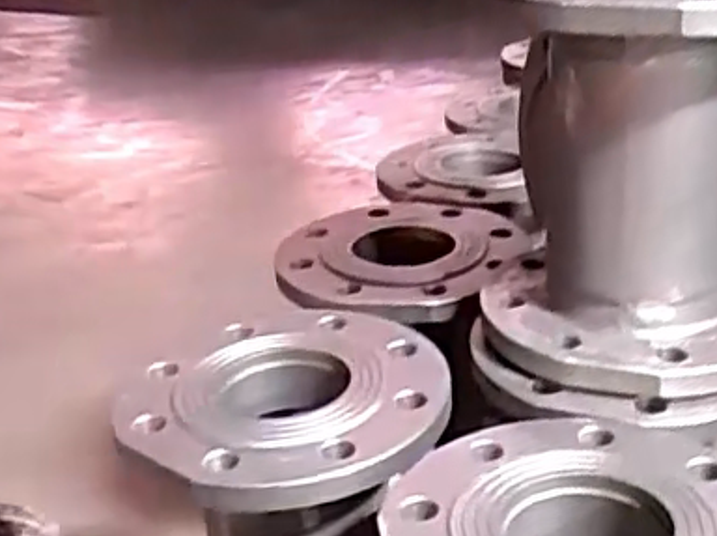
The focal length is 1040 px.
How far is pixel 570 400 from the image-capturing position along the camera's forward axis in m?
0.586

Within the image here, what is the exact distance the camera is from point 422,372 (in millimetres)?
627

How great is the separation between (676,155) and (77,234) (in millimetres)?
1406

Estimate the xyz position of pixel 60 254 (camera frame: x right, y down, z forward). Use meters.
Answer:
(-0.505, -0.022, 1.820)

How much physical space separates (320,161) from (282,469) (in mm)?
1500

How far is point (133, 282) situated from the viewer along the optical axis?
6.012 feet

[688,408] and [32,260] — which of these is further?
[32,260]

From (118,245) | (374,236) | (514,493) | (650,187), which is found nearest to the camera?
(514,493)

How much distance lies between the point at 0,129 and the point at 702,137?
193.9 cm

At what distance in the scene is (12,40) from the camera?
278.2 cm

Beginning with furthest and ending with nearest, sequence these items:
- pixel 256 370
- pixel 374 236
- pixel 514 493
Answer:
pixel 374 236, pixel 256 370, pixel 514 493

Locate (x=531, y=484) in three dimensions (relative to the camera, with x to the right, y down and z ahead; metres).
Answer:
(0.086, 0.108, 0.518)

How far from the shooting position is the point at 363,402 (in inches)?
23.69

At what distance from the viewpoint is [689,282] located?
596mm

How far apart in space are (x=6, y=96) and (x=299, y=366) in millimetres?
2012

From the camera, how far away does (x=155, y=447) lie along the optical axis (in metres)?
0.571

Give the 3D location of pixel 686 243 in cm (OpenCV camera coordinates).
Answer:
(18.8, -1.4, 58.7)

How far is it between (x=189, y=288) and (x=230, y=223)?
0.171 metres

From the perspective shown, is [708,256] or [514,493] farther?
[708,256]

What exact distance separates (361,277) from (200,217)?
1191 mm

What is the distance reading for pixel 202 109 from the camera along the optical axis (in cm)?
235.9

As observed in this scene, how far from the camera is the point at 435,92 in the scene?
2228mm
